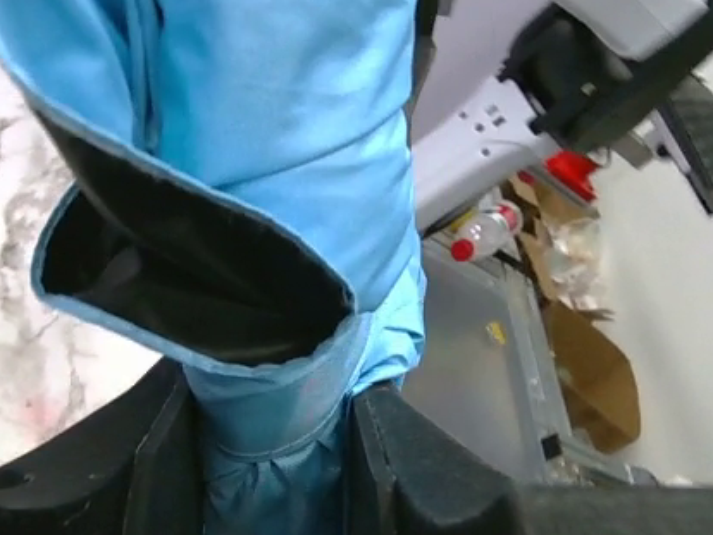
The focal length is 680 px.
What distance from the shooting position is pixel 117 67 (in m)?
0.080

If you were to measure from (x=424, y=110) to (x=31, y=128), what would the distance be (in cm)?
45.3

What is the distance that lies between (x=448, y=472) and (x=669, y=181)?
273.3 centimetres

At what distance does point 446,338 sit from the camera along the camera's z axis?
2.909ft

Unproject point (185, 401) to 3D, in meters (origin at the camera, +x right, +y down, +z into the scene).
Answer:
(-0.027, 0.021, 0.103)

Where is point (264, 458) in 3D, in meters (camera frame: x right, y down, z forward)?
(-0.015, 0.032, 0.111)

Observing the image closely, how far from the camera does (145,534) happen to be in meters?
0.076

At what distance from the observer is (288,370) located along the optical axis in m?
0.096

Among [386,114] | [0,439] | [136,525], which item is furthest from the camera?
[0,439]

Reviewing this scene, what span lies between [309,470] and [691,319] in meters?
2.428

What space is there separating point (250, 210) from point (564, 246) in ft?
8.901

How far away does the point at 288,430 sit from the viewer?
10.8 cm

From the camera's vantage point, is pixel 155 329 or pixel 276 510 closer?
pixel 155 329

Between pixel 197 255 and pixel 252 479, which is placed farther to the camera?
pixel 252 479

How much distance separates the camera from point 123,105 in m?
0.082

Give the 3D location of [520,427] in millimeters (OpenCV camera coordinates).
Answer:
(213, 209, 892)

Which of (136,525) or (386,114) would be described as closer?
(136,525)

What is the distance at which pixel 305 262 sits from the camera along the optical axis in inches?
3.50

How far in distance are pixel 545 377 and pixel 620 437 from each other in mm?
1224

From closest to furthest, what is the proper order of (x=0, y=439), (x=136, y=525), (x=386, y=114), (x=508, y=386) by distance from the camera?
(x=136, y=525) < (x=386, y=114) < (x=0, y=439) < (x=508, y=386)

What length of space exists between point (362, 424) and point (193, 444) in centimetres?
2.9

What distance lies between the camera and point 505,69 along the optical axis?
0.493 m

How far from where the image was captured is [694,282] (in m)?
2.317
